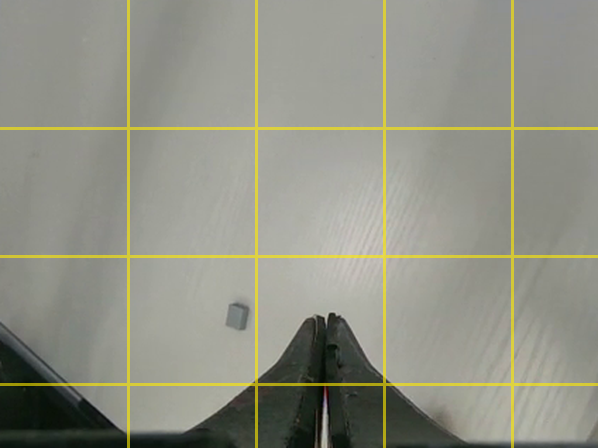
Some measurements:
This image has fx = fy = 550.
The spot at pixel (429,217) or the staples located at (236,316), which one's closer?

the spot at pixel (429,217)

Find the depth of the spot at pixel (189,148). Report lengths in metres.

roughly 0.408 metres

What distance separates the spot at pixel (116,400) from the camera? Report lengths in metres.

roughly 0.430 metres

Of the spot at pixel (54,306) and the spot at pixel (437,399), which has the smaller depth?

the spot at pixel (437,399)

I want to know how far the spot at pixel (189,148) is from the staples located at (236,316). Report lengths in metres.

roughly 0.129 metres

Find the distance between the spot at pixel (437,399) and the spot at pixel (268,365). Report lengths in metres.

roughly 0.114 metres

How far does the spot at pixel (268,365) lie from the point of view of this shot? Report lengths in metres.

roughly 0.349 metres

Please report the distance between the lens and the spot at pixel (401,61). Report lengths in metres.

roughly 0.315 metres

